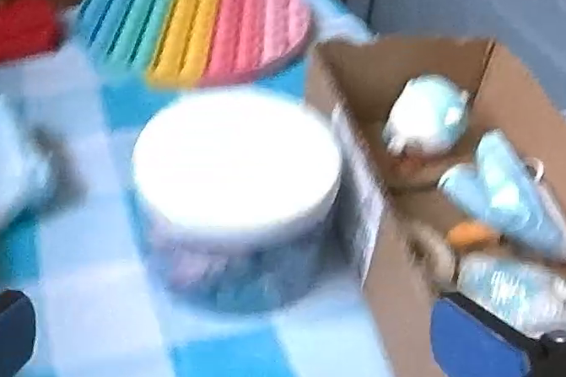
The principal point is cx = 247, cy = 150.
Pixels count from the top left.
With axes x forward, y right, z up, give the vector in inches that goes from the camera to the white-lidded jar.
[11.4, 0.0, -0.4]
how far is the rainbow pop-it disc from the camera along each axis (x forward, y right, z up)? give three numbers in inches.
[20.1, -1.7, 4.1]
